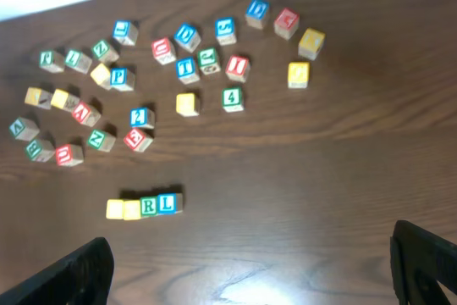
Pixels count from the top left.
Judging by the wrist camera, the tool tip reaches alignment with the cube at x=311, y=41 by moving up.
I need to move sideways to line up with the yellow block at x=114, y=203, and the move is 21.5 cm to the left.
Taken left-right from the claw, the cube at x=311, y=41 is located 10.6 cm to the right.
To be level with the yellow block at x=114, y=203, the gripper must still advance 30.4 cm.
Counting only the direction the gripper points, the cube at x=311, y=41 is ahead of the jaw tips by 39.4 cm.
